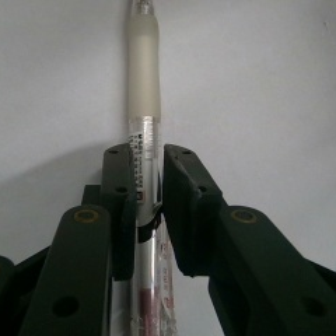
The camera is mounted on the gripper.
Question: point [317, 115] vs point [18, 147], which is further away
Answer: point [317, 115]

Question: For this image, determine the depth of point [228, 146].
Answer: about 135 millimetres

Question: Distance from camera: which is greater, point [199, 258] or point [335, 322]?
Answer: point [199, 258]

